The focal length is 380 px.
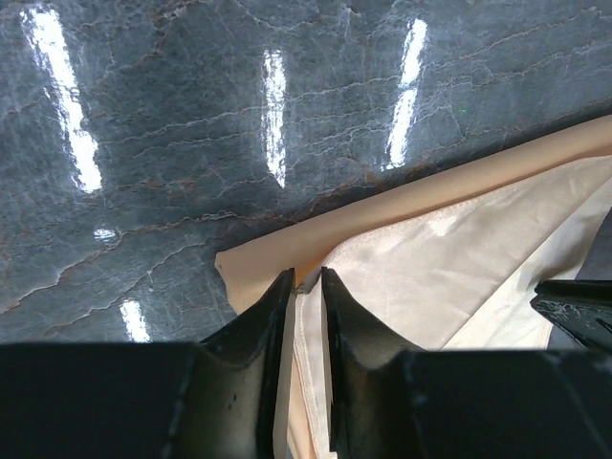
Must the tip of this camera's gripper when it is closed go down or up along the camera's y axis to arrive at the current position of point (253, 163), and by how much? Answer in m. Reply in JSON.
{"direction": "up", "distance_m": 0.045}

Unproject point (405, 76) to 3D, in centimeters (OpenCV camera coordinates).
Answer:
(3.8, -6.1, 14.8)

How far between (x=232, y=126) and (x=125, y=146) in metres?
0.037

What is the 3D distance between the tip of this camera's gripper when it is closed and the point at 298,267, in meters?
0.012

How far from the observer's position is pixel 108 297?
15.5 cm

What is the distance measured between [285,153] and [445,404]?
12.7 cm

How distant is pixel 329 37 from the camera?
0.426 ft

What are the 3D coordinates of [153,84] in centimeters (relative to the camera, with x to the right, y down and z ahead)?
(-5.0, -4.7, 11.9)

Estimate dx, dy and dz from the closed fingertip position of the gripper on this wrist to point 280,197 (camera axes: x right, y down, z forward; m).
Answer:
(-0.011, -0.033, 0.009)

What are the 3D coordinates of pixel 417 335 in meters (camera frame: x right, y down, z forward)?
(0.069, 0.068, 0.244)

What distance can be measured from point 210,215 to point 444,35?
0.380ft

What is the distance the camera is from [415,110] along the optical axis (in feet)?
0.519

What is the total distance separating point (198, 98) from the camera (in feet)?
0.412

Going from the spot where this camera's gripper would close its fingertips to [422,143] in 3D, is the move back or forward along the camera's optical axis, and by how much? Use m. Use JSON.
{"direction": "forward", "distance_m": 0.020}

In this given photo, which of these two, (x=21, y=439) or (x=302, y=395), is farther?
(x=302, y=395)

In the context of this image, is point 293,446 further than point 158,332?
Yes

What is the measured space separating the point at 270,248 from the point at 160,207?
4.6 cm

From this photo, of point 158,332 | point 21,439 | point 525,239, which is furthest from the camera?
point 525,239

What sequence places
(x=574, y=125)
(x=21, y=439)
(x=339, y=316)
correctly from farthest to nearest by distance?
(x=574, y=125) > (x=339, y=316) > (x=21, y=439)

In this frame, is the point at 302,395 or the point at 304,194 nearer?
the point at 304,194

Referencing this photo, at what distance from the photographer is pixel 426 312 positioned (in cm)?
23.5

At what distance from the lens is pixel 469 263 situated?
0.222 m

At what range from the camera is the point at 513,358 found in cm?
3.4

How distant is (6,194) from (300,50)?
10.9 centimetres

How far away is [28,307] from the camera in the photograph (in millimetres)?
145

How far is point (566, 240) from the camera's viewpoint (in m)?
0.247

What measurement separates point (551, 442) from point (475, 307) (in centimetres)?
24.3
